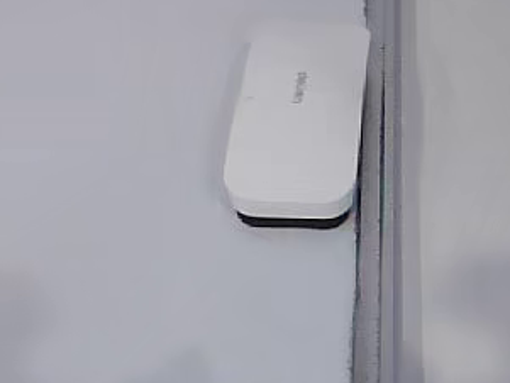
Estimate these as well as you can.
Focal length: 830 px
Guess how far the white eraser is from the lens. Answer in a sentence.
Answer:
Judging by eye, the white eraser is 15.0 inches from the camera.
How wide should I open the fingers to get around the white eraser? Answer in a sentence.
Answer:
The physical width of the white eraser comes out to 2.4 inches.
